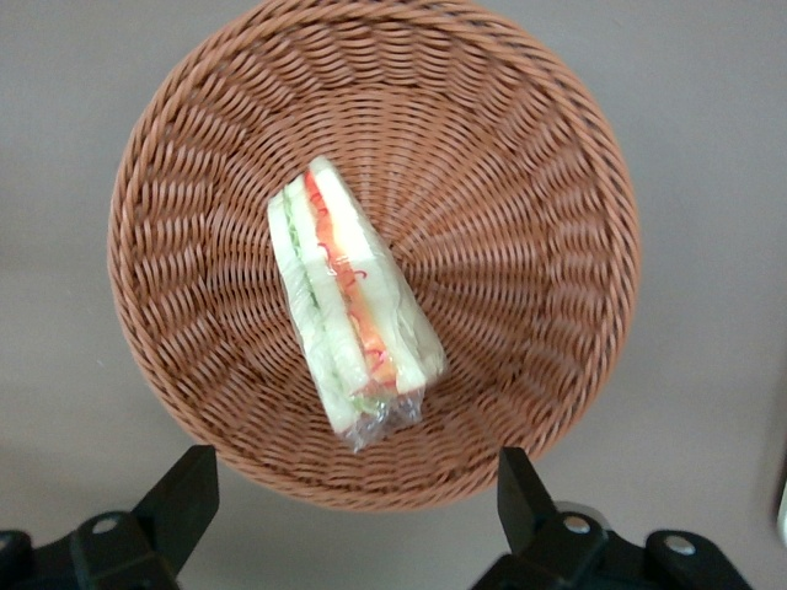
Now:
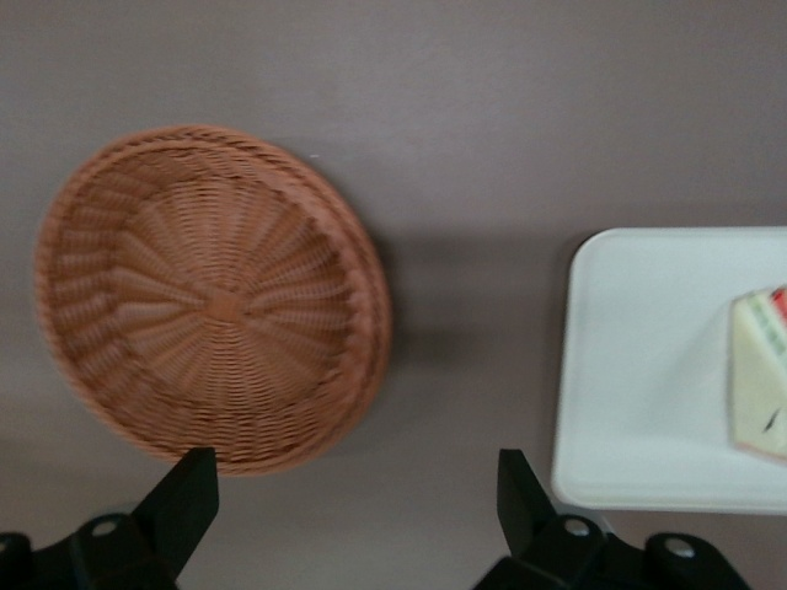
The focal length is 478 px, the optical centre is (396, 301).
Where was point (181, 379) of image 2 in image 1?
[289, 373]
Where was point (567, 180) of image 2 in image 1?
out of view
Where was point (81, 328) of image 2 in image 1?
[165, 292]
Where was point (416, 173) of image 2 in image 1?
[653, 100]
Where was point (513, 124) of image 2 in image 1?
out of view
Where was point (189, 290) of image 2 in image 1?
hidden
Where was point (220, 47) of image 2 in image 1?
out of view
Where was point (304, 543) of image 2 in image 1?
out of view
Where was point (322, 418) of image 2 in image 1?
[499, 432]
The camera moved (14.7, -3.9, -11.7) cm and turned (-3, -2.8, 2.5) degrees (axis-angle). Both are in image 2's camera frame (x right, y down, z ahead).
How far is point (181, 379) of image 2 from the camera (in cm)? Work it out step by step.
In image 1: (289, 373)
Lens distortion: small
Corrected for the turn = (289, 373) rotated by (3, 2.8, -2.5) degrees = (317, 351)
Shift in x = 317 − 181 = 136 px
Pixels from centre = 317 − 396 = -79 px
Depth = (focal length × move right − pixels from centre × move ahead) / shift = (478 × 14.7 − (-79) × (-11.7)) / 136 = (7026.6 − 924.3) / 136 = 6102.3 / 136 = 44.9 cm
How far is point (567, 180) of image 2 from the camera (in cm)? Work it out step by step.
In image 1: out of view, so can't triangulate
Depth ≈ 38.1 cm
